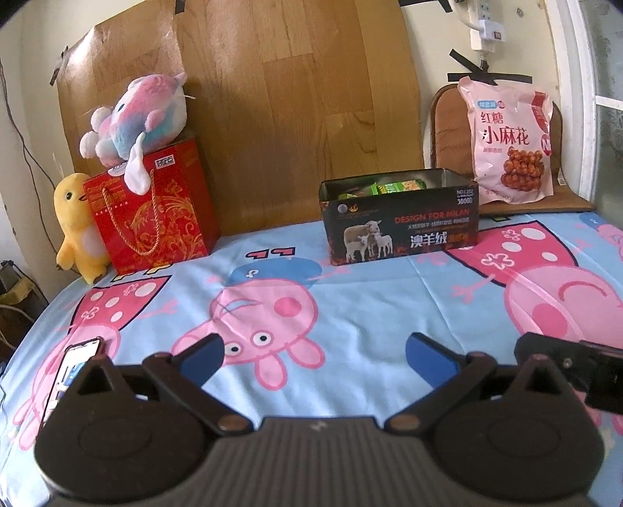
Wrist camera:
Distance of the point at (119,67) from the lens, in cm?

It's about 37.7 centimetres away.

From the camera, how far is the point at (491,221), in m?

It's about 0.409 metres away.

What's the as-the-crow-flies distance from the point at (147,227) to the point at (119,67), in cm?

It comes to 36.3 centimetres.

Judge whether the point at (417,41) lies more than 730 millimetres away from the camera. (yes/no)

No

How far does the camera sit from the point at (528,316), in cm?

Maybe 22.7 centimetres.

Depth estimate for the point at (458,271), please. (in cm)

The point at (458,271) sits about 31.3 centimetres away.

